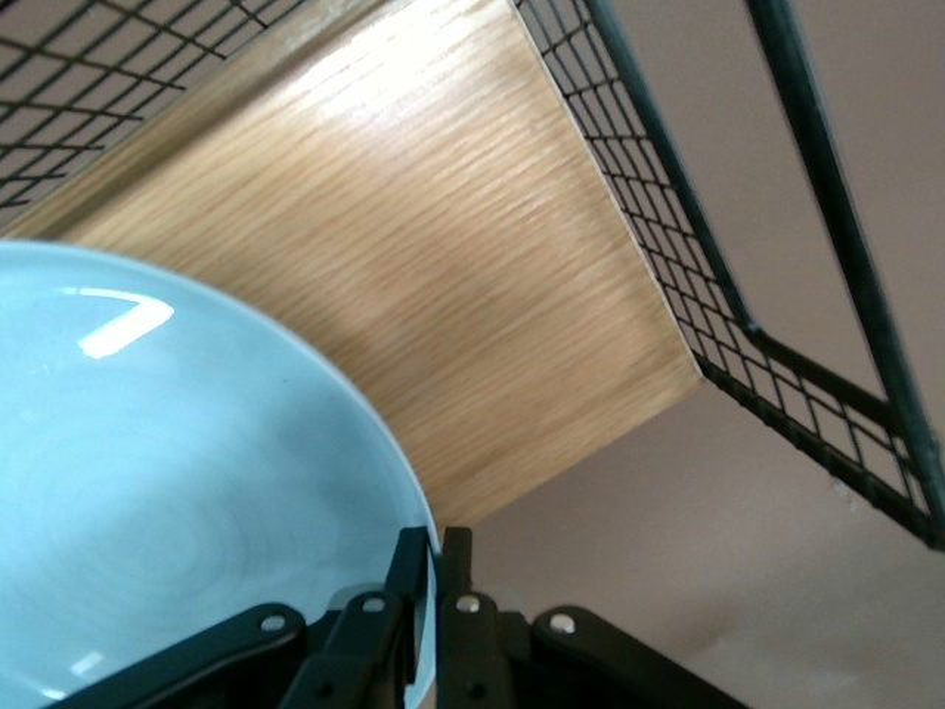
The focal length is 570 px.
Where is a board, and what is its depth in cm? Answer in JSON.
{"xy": [443, 265], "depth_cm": 16.6}
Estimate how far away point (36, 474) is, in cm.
15.4
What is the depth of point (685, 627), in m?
0.442
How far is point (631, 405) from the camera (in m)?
0.188
